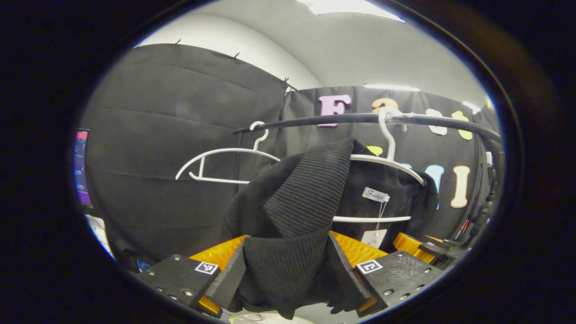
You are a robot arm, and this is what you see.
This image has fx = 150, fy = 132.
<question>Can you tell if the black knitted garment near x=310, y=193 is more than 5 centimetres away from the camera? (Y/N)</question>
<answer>Y.</answer>
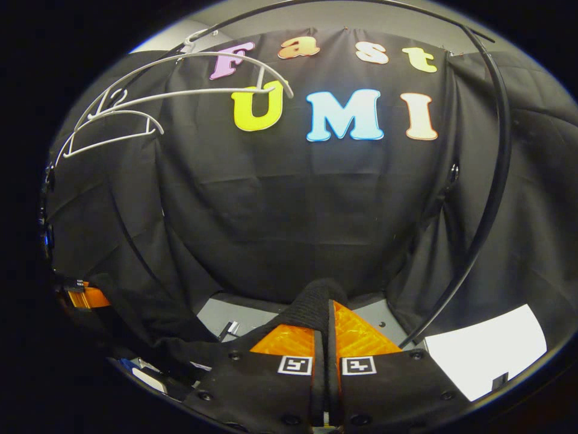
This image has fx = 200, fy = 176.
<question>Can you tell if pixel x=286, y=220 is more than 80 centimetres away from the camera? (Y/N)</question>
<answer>Y.</answer>
